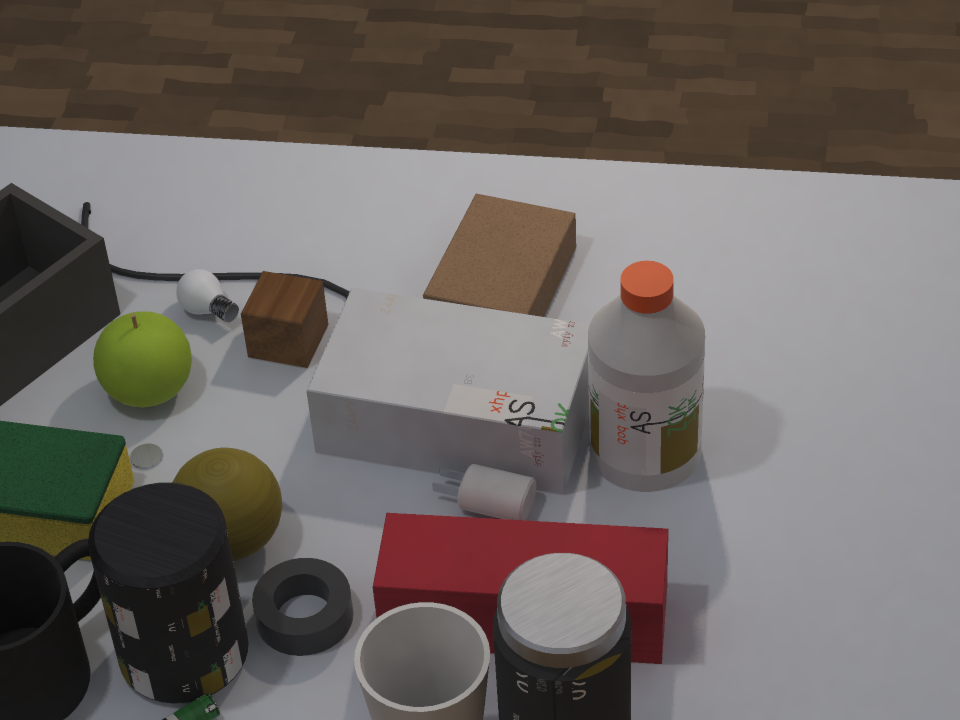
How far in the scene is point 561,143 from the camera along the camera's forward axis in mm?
2662

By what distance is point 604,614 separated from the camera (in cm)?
110.1

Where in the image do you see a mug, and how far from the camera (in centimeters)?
(56,649), 122.2 centimeters

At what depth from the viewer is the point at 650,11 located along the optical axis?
283.4cm

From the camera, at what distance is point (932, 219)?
1.514 meters

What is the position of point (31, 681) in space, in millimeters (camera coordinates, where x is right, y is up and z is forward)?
(-243, -174, 1221)

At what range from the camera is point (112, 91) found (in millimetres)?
2770

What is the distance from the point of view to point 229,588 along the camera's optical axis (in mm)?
1227

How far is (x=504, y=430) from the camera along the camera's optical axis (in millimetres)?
1329

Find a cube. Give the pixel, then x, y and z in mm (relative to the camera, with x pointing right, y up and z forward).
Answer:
[284, 319], at (-123, 25, 1416)

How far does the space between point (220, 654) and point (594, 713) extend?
0.768 ft

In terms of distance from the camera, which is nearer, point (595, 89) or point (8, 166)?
point (8, 166)

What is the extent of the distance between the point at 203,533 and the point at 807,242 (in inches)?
19.80

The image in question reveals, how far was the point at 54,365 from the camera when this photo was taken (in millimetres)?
1455

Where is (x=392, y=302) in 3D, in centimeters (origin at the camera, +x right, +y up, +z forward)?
(-5.4, 3.6, 140.0)

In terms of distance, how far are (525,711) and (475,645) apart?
60mm

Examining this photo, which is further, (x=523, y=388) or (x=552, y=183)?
(x=552, y=183)

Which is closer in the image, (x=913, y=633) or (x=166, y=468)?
(x=913, y=633)

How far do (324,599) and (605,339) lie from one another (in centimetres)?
22.2
